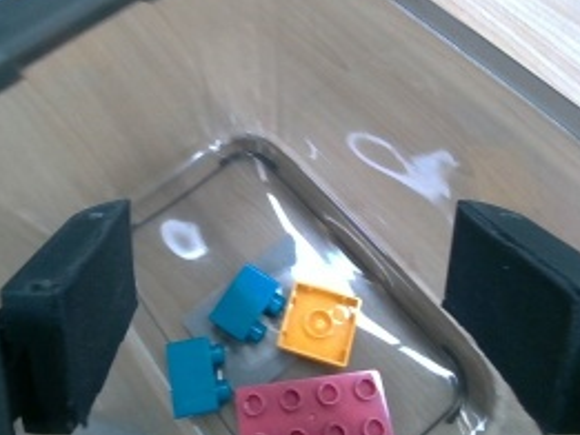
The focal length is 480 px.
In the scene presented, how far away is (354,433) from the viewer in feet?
0.673

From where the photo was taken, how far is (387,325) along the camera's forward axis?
0.778 feet

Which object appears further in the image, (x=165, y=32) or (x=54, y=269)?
(x=165, y=32)

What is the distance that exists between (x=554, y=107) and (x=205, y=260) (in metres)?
0.171

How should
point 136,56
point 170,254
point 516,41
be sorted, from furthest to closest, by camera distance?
point 516,41, point 170,254, point 136,56

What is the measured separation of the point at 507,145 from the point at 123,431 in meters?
0.199

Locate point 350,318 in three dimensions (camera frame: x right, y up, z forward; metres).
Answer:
(0.027, -0.046, 0.227)

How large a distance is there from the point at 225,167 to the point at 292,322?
97mm

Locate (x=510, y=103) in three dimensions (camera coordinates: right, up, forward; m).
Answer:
(0.063, 0.033, 0.144)

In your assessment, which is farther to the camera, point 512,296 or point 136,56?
point 136,56

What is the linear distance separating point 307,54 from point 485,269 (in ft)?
0.468

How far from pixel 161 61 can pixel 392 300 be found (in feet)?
0.521

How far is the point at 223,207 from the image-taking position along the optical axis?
0.859 ft

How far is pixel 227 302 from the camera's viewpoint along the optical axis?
0.223 m

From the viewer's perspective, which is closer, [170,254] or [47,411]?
[47,411]

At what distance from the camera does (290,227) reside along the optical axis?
257mm

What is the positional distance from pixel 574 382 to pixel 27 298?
0.078m

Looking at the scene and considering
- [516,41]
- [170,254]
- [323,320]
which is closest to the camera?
[323,320]

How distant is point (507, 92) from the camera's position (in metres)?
0.142

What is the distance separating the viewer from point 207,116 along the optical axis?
277 mm

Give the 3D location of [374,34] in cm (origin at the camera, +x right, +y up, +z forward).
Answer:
(2.9, 6.4, 16.9)

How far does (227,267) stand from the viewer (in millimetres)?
249

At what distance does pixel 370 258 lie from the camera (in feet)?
0.820
